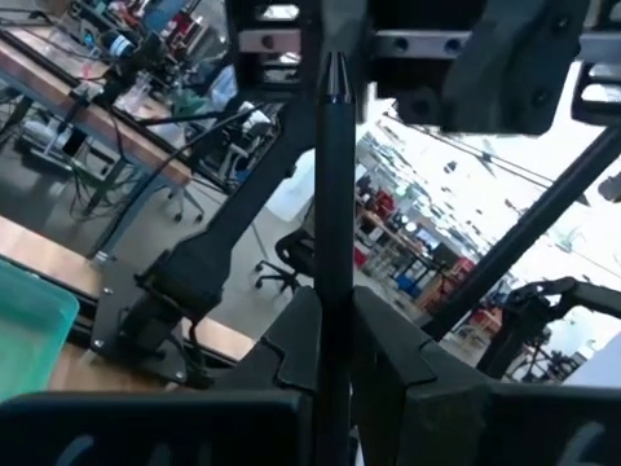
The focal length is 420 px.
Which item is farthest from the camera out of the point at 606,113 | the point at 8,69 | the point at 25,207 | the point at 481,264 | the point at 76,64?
the point at 25,207

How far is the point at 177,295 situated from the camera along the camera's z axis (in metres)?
0.47

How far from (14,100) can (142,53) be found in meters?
1.24

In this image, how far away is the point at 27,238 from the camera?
54.6cm

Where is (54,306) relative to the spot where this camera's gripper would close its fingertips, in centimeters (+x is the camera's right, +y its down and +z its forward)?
(-27.0, 5.5, 31.0)

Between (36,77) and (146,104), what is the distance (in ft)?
1.62

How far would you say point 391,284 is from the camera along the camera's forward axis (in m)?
4.79

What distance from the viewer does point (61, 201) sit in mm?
2224

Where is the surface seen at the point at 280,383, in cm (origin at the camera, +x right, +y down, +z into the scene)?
(-0.4, 2.2, 6.0)

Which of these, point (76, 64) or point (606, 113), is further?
point (76, 64)

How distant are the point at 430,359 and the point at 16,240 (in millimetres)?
609

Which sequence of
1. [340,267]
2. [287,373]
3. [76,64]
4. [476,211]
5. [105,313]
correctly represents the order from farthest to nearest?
[476,211], [76,64], [105,313], [340,267], [287,373]

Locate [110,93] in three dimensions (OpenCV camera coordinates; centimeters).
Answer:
(-65.8, -45.7, 135.5)

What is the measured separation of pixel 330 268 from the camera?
3.86 inches

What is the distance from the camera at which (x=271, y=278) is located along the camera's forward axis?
143.30 inches

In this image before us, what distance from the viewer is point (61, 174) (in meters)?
2.32

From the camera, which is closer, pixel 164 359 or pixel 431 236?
pixel 164 359

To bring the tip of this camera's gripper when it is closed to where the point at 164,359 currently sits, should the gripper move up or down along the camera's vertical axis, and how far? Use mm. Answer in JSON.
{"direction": "down", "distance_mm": 136}

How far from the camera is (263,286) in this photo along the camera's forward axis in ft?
11.47

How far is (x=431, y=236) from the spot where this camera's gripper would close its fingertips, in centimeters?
475.8

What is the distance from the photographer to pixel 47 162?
2.26m

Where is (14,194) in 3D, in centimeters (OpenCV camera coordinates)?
(-143.7, -18.5, 197.7)

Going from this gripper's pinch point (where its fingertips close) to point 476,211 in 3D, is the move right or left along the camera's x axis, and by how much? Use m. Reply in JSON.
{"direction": "right", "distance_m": 1.769}

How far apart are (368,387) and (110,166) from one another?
2757 mm

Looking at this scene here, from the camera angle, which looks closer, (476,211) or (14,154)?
(14,154)

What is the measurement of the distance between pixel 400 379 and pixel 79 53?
1924 mm
